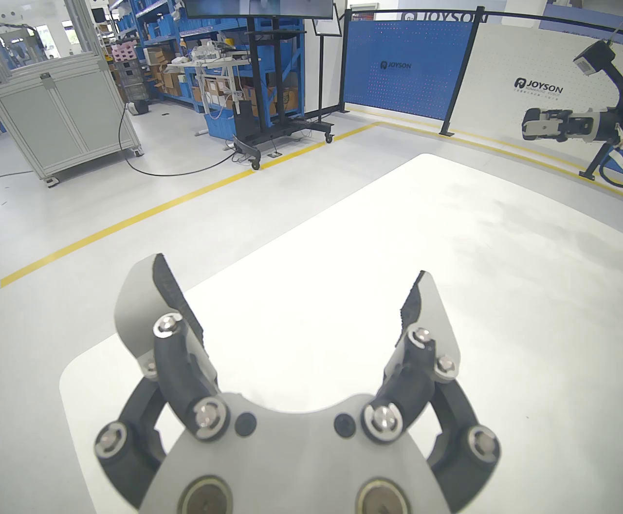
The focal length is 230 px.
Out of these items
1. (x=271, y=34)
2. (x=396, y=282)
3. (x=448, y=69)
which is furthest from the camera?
(x=448, y=69)

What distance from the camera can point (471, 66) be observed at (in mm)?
2184

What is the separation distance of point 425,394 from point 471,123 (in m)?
3.46

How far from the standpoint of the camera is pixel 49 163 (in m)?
1.90

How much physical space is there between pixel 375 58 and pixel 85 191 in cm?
348.9

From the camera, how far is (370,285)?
1.211 ft

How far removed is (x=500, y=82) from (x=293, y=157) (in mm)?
2173

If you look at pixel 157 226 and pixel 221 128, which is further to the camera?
pixel 221 128

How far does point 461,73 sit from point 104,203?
11.763 feet

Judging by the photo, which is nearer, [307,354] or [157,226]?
[307,354]

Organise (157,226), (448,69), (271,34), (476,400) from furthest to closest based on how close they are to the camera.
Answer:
(448,69) → (271,34) → (157,226) → (476,400)

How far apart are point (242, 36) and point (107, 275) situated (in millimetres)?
2856

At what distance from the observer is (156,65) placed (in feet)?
12.82

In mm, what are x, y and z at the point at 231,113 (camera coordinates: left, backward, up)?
(698, -2415, 1571)

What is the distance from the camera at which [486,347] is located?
0.977 ft

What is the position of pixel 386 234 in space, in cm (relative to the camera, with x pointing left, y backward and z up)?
(-17.6, -45.7, 5.3)

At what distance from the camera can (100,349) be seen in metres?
0.29

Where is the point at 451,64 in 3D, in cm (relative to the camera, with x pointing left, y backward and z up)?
(-162.3, -227.8, 206.9)

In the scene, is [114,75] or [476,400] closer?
[476,400]

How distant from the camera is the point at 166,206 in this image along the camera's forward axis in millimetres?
1672

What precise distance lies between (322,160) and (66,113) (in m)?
2.31

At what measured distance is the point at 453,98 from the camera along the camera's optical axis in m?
2.43

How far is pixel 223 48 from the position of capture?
1.94 metres
